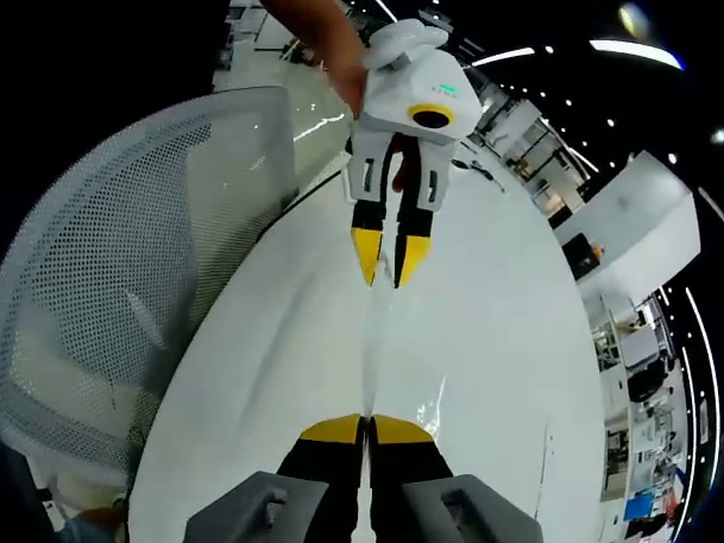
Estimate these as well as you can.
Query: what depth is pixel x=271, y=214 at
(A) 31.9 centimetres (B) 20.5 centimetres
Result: (A)
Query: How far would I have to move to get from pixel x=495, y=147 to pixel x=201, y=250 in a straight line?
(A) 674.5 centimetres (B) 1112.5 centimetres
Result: (A)
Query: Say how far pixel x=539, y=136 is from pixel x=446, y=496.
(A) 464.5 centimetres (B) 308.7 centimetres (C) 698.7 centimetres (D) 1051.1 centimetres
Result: (C)
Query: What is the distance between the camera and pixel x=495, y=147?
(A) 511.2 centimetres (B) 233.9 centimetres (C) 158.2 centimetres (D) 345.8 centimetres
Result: (A)
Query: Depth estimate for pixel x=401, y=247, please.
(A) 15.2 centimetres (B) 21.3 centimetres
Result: (B)
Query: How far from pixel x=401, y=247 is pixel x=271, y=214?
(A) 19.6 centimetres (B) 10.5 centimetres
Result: (A)
